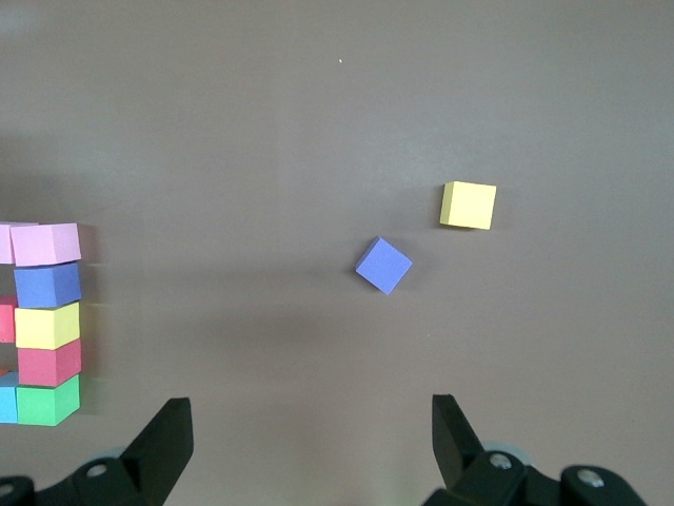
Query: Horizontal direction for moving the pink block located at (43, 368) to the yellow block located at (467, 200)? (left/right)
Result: Right
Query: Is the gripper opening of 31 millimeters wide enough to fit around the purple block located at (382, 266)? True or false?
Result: False
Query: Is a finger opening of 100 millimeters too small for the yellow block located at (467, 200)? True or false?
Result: False
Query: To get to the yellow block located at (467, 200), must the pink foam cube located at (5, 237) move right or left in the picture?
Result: Right
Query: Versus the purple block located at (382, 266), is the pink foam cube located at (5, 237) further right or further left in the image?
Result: Left
